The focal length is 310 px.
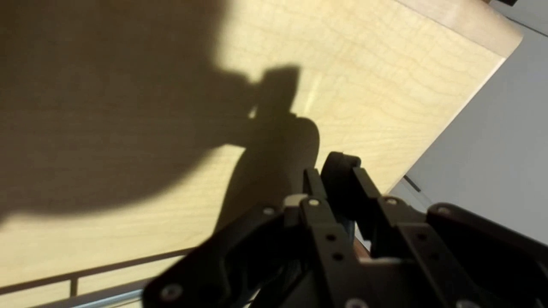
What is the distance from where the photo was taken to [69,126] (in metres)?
0.14

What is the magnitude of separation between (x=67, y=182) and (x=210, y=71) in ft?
0.31

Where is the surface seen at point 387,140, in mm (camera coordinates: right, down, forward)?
(104, -14, 294)

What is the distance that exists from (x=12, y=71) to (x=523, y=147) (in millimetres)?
1832

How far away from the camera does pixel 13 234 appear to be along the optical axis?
16.8 cm

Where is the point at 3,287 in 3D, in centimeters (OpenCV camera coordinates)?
(-16.6, 8.1, 19.2)

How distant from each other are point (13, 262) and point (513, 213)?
1835 mm

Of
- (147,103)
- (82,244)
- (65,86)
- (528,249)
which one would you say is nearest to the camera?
(528,249)

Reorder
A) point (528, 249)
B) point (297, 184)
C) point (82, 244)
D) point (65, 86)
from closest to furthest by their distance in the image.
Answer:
point (528, 249) → point (65, 86) → point (82, 244) → point (297, 184)

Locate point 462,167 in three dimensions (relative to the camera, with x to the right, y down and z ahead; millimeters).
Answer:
(969, 62, 1638)

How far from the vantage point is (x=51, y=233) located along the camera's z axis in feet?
0.59

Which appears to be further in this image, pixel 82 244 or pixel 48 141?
pixel 82 244

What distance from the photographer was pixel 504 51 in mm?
282

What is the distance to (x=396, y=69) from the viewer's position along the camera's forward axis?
0.23 m

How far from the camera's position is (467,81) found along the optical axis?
287mm

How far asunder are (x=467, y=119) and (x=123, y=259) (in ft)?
5.88

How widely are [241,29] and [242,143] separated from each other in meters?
0.08

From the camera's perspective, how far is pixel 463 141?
163.5 centimetres

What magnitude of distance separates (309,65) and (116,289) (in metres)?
0.22

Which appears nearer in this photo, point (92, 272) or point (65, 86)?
point (65, 86)

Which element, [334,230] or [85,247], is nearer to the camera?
[334,230]

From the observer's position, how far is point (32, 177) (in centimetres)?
15.0

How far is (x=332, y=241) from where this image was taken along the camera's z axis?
0.314 feet
